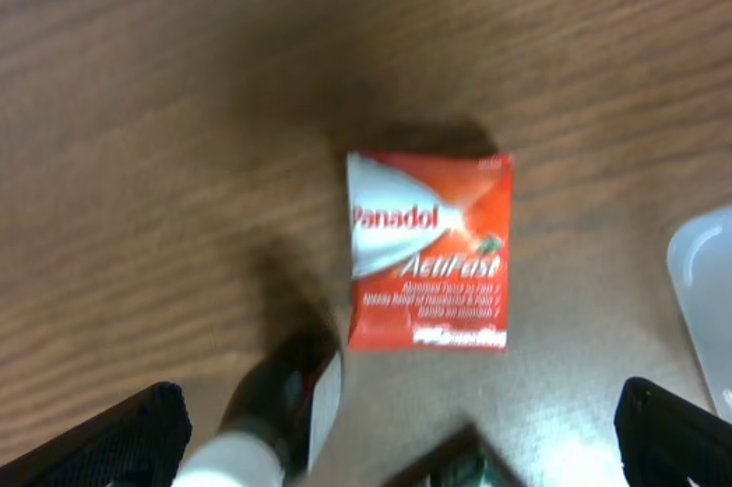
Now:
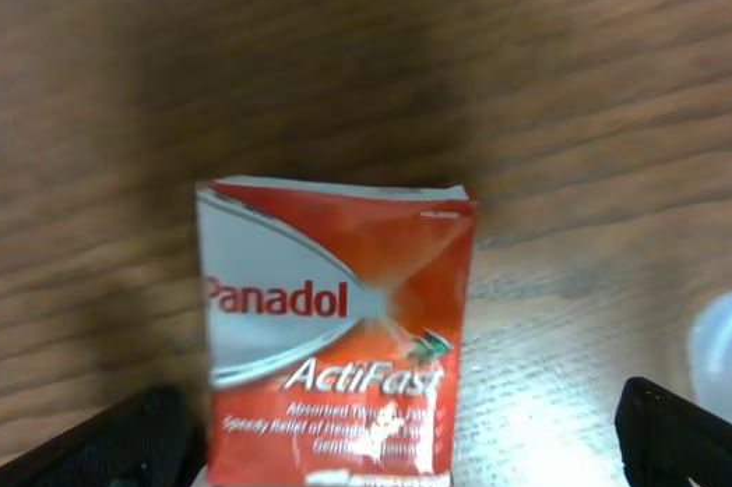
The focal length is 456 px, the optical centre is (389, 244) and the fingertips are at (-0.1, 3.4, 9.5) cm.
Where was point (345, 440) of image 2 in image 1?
[439, 308]
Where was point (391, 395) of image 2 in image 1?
[467, 276]
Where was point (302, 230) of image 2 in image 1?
[411, 174]
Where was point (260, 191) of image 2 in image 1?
[385, 154]
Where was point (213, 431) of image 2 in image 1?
[353, 310]
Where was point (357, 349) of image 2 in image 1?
[444, 247]
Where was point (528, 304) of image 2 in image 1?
[552, 238]
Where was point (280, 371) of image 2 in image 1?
[397, 264]
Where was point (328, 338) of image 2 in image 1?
[427, 240]
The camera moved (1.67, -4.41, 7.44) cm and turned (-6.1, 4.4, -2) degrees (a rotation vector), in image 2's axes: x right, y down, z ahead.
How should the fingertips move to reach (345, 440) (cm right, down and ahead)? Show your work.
Match in image 1: (439, 308)
Lens distortion: small
With the camera's turn undone = (439, 308) rotated by (6.1, -4.4, 2) degrees = (402, 260)
Shift in y = 260 − 440 = -180 px
Pixels from centre = 260 − 244 = 16 px
Depth = (focal length × move down − pixels from centre × move ahead) / shift = (456 × (-4.41) − 16 × 7.44) / (-180) = (-2010.96 − 119.04) / (-180) = -2130 / (-180) = 11.8 cm
Right of the camera = (x − centre x) × depth / focal length = (345 − 389) × 11.8 / 456 = -1.1 cm
Down from the camera = (y − centre y) × depth / focal length = (440 − 244) × 11.8 / 456 = 5.1 cm
From the fingertips = (right, down, depth) − fingertips = (-1.1, 5.1, 11.8) − (-0.1, 3.4, 9.5) = (-1.0, 1.7, 2.3) cm
Between the fingers? no
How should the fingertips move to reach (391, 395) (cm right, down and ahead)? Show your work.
Match in image 1: (467, 276)
Lens distortion: small
With the camera's turn undone = (467, 276) rotated by (6.1, -4.4, 2) degrees = (431, 229)
Shift in y = 229 − 395 = -166 px
Pixels from centre = 229 − 244 = -15 px
Depth = (focal length × move down − pixels from centre × move ahead) / shift = (456 × (-4.41) − (-15) × 7.44) / (-166) = (-2010.96 − (-111.6)) / (-166) = -1899.36 / (-166) = 11.4 cm
Right of the camera = (x − centre x) × depth / focal length = (391 − 389) × 11.4 / 456 = 0.1 cm
Down from the camera = (y − centre y) × depth / focal length = (395 − 244) × 11.4 / 456 = 3.8 cm
From the fingertips = (right, down, depth) − fingertips = (0.1, 3.8, 11.4) − (-0.1, 3.4, 9.5) = (0.2, 0.4, 1.9) cm
Between the fingers? maybe
